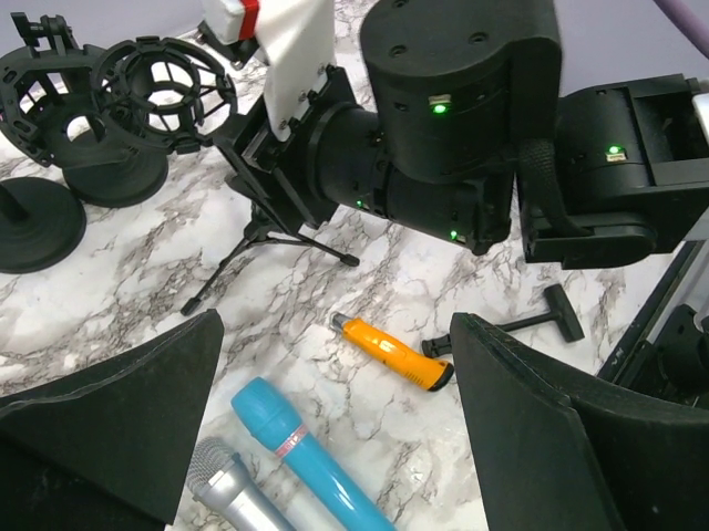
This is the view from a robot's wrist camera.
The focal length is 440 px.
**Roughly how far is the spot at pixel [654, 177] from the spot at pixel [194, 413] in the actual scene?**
About 198 millimeters.

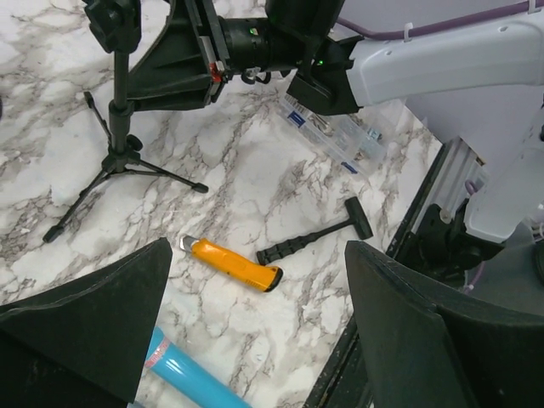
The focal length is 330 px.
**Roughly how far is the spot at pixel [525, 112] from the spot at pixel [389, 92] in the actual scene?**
About 478 millimeters.

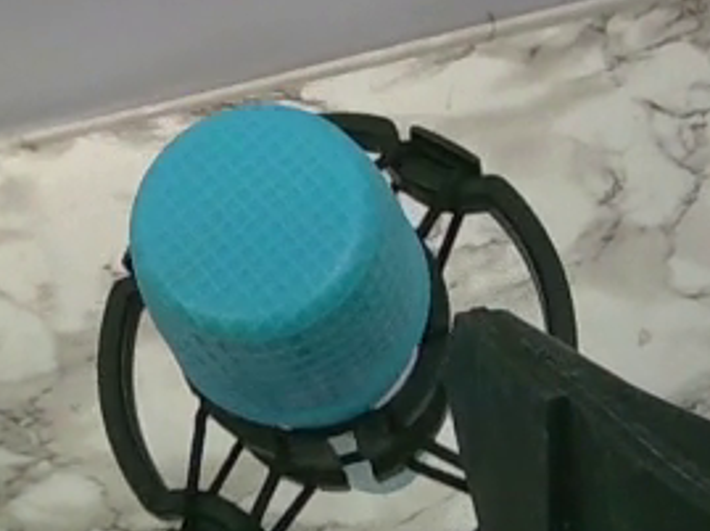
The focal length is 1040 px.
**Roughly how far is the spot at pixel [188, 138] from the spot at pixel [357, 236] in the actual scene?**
About 30 millimeters.

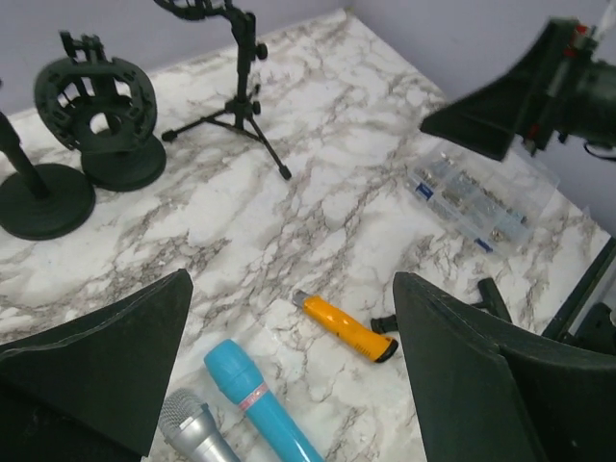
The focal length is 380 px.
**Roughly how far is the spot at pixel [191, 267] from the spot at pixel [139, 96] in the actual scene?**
About 209 millimeters.

